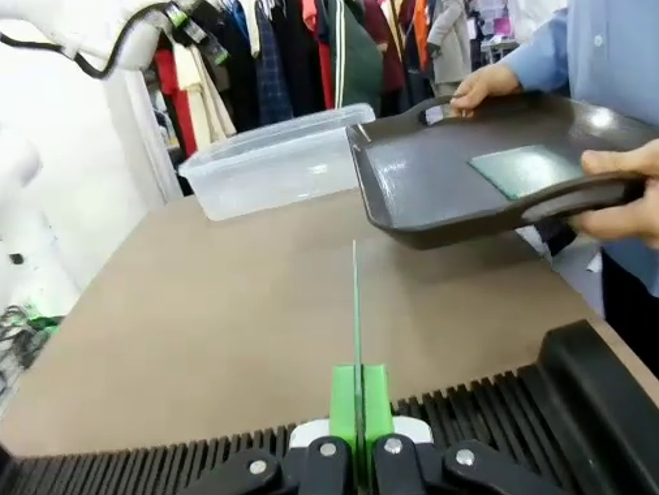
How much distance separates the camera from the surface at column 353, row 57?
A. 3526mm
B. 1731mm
B
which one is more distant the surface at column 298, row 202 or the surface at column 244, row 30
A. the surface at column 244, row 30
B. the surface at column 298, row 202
A
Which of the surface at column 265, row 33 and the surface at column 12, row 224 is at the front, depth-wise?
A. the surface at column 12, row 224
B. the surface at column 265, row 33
A
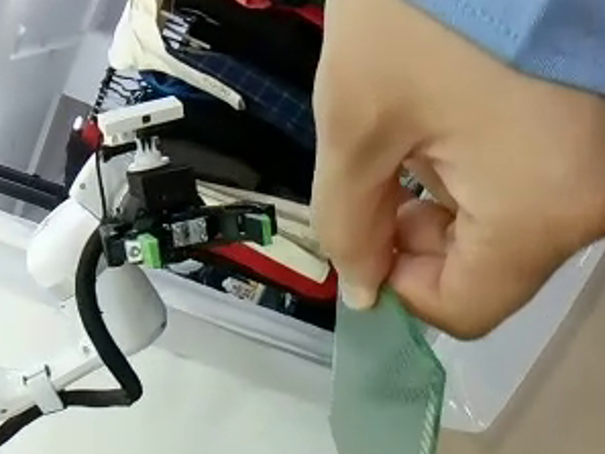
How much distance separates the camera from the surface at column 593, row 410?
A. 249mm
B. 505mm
B
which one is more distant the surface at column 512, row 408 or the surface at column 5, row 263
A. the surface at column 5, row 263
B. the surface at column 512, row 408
A
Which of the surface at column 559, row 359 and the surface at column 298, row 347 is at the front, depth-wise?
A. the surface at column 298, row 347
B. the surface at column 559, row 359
B
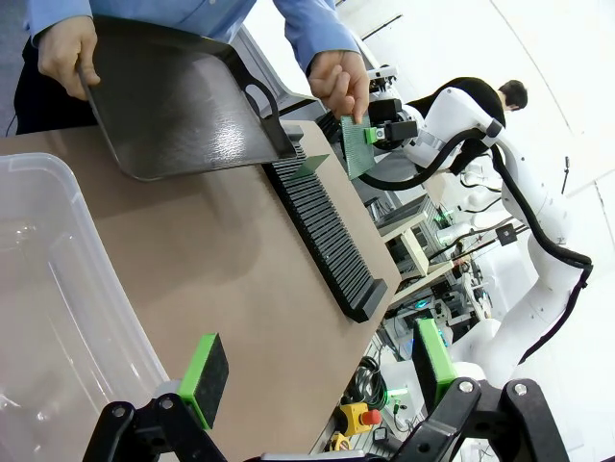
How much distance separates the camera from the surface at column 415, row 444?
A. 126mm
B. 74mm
B
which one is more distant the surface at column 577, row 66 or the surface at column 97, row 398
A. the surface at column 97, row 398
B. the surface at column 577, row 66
B
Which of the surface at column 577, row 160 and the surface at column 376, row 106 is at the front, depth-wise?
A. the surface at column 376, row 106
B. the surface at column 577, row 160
A
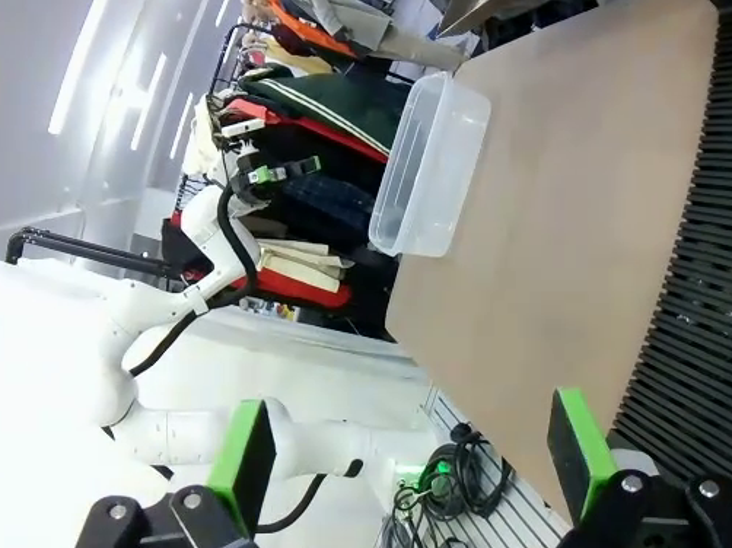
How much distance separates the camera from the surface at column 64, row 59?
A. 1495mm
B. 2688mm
B
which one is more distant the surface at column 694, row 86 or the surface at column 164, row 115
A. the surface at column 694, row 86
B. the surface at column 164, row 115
B
